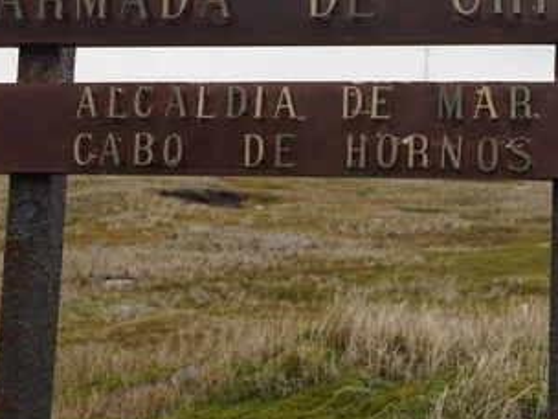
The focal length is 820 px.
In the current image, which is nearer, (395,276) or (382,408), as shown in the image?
(382,408)

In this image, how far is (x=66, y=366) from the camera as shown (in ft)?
30.7

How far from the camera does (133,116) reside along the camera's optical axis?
393 centimetres

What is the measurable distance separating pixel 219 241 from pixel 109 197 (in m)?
12.2

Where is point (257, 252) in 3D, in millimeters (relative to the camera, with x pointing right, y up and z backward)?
(-629, -1316, -25399)

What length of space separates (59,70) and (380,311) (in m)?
4.38

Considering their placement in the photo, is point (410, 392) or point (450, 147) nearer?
point (450, 147)

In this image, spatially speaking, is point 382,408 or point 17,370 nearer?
point 17,370

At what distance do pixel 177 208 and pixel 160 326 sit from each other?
2460cm

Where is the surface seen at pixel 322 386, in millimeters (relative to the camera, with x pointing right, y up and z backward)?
(335, -1349, -6315)

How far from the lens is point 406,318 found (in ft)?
24.5

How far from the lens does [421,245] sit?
27919mm

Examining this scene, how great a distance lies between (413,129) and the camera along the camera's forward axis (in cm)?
358

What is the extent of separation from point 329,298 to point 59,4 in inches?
530

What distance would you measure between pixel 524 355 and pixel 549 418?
319 centimetres

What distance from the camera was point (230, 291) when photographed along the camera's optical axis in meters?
18.4

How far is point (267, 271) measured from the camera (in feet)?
70.0

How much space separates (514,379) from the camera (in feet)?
18.0

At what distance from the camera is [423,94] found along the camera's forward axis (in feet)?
11.7

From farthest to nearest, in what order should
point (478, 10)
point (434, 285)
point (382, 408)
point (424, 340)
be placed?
1. point (434, 285)
2. point (424, 340)
3. point (382, 408)
4. point (478, 10)

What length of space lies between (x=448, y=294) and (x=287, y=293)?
3650 millimetres

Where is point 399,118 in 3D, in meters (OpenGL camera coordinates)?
(0.54, 0.41, -3.61)

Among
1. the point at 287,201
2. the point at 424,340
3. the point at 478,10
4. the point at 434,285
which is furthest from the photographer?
the point at 287,201
